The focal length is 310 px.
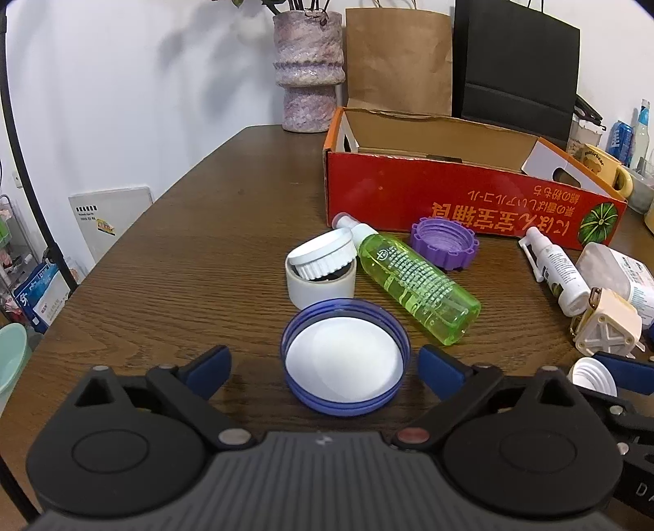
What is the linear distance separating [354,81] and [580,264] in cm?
50.4

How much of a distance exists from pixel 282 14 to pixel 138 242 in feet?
1.444

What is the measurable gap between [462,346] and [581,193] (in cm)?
19.9

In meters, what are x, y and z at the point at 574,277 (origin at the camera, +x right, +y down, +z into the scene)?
(0.185, 0.004, 0.171)

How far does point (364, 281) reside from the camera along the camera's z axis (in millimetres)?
212

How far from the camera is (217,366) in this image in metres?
0.122

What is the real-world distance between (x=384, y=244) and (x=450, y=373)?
106 mm

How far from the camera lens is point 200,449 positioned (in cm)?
5.2

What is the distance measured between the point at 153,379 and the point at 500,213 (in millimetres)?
270

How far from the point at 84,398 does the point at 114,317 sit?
0.478 ft

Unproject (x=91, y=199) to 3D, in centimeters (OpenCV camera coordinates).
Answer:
(-79.2, -24.9, 78.8)

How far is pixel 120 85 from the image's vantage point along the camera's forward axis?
55.7 centimetres

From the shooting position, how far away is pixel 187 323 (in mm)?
183

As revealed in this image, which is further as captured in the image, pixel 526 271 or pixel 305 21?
pixel 305 21

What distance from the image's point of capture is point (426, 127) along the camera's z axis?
39.4 centimetres

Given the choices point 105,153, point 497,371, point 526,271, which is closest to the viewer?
point 497,371

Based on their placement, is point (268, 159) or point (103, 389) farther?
point (268, 159)

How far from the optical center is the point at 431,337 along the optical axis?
0.567 ft

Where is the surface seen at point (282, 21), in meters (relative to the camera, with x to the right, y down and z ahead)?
(-0.073, -0.429, 0.387)

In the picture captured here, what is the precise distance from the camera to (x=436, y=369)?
4.65 inches

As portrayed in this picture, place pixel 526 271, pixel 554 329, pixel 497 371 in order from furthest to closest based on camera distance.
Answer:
pixel 526 271 > pixel 554 329 > pixel 497 371

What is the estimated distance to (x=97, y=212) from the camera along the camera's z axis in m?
0.820
